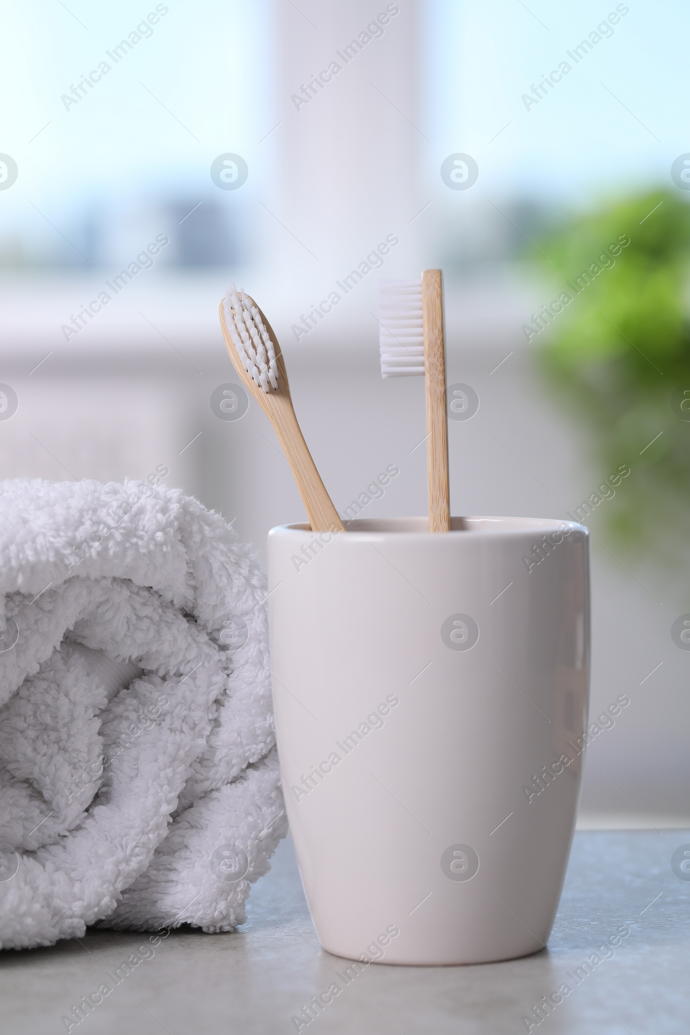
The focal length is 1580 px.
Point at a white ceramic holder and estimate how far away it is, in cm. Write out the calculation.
Location: (431, 729)
Edge pixels: (424, 518), (434, 961)
Apparent size = √((434 − 424)² + (961 − 518)²) = 443 px
True size ≈ 10.4 cm
Depth = focal length × true size ÷ apparent size = 1580 × 10.4 ÷ 443 = 37.1 cm
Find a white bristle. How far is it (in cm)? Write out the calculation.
Location: (250, 339)
Edge pixels: (230, 286), (273, 388)
Apparent size = √((273 − 230)² + (388 − 286)²) = 111 px
True size ≈ 2.8 cm
Depth = focal length × true size ÷ apparent size = 1580 × 2.8 ÷ 111 = 39.9 cm
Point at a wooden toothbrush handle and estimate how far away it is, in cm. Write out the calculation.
Location: (434, 402)
Edge pixels: (431, 269), (441, 530)
Apparent size = √((441 − 431)² + (530 − 269)²) = 261 px
True size ≈ 6.5 cm
Depth = focal length × true size ÷ apparent size = 1580 × 6.5 ÷ 261 = 39.3 cm
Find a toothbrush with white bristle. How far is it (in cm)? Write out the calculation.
Location: (426, 360)
Edge pixels: (406, 282), (447, 530)
Apparent size = √((447 − 406)² + (530 − 282)²) = 251 px
True size ≈ 6.3 cm
Depth = focal length × true size ÷ apparent size = 1580 × 6.3 ÷ 251 = 39.7 cm
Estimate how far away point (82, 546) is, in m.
0.38
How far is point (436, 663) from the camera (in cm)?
36.6
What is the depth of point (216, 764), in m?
0.41
